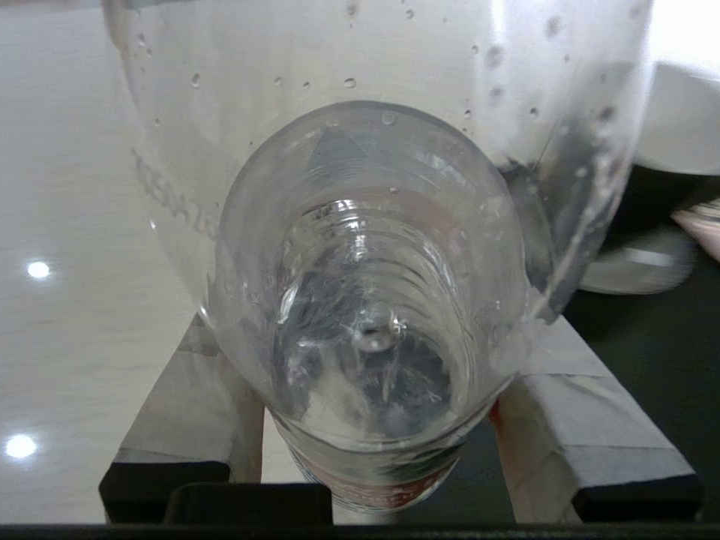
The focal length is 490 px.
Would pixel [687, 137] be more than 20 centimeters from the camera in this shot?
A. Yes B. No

A. Yes

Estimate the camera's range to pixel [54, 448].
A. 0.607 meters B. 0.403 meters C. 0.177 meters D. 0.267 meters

D. 0.267 meters

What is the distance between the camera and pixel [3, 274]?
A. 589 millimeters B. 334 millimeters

B. 334 millimeters

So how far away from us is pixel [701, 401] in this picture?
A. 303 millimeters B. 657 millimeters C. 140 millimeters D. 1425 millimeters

A. 303 millimeters

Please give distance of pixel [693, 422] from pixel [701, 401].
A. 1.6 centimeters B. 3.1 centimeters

A. 1.6 centimeters

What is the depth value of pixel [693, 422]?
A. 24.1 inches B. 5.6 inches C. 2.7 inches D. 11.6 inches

D. 11.6 inches

